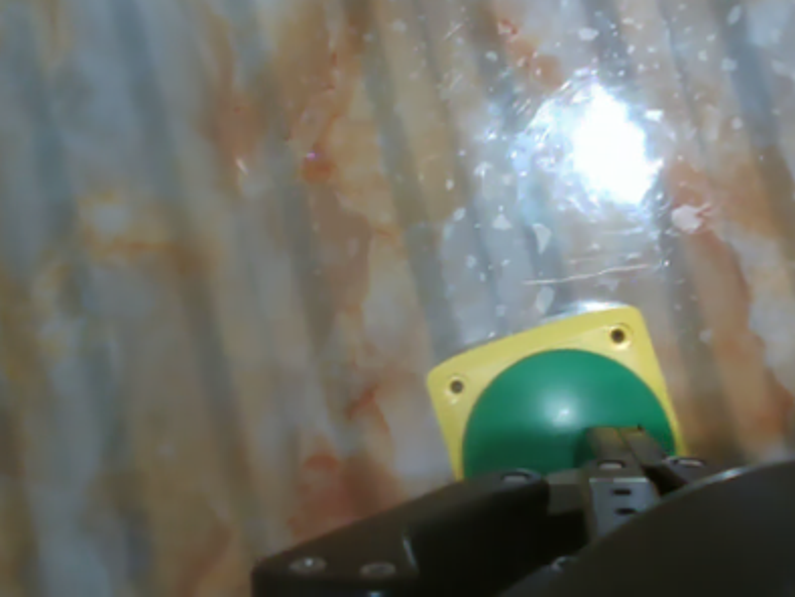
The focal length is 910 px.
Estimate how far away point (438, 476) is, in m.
0.35
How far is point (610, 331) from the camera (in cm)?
28.2
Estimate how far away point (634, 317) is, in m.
0.28
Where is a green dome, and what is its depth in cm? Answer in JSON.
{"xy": [565, 392], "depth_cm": 25.6}
